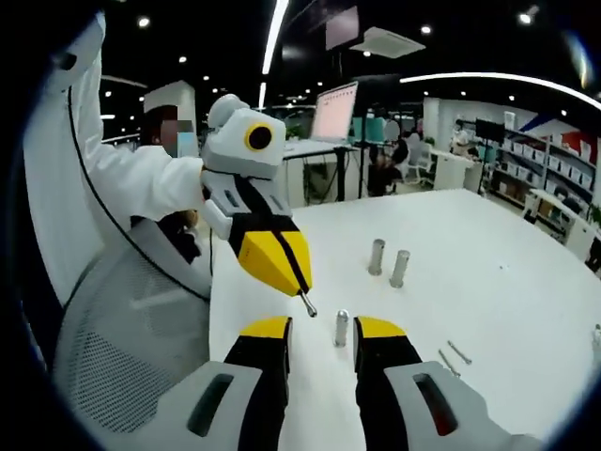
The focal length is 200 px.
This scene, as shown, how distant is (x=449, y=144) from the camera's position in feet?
13.474

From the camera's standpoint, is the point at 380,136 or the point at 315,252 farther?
the point at 380,136

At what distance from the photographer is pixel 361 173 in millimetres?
1862

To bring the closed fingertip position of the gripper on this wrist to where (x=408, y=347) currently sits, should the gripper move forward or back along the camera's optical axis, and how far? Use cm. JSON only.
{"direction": "back", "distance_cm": 5.6}

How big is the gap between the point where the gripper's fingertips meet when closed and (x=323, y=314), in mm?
156

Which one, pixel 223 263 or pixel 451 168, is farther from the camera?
pixel 451 168

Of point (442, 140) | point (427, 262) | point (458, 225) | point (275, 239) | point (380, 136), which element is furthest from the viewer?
point (442, 140)

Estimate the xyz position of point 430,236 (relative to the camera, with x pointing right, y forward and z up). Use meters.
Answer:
(0.299, 0.442, -0.014)

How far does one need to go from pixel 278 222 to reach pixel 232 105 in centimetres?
12.3

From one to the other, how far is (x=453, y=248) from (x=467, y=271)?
3.42 inches

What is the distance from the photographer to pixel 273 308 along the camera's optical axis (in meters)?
0.280

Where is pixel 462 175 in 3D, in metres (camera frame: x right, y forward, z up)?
(2.554, 2.596, 0.941)

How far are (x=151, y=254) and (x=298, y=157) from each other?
1.631 feet

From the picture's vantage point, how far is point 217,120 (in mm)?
154

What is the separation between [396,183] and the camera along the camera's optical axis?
8.141ft

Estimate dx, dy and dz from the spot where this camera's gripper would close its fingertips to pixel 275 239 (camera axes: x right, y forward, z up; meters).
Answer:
(-0.028, 0.005, 0.056)

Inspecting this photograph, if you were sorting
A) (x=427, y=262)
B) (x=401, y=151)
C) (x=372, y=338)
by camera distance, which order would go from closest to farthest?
(x=372, y=338) < (x=427, y=262) < (x=401, y=151)

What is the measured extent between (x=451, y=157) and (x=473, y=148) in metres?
1.169

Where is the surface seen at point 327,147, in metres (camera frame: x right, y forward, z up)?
(0.052, 0.641, 0.282)

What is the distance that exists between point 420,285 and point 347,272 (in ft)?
0.439

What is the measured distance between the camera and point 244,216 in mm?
136

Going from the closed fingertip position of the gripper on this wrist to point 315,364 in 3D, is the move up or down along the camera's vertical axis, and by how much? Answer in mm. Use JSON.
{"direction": "down", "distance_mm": 97}

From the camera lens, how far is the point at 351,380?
176 millimetres

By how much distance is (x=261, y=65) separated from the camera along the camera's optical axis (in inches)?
126.47

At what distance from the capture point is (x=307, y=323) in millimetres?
255

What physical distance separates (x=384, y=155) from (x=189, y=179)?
2424mm
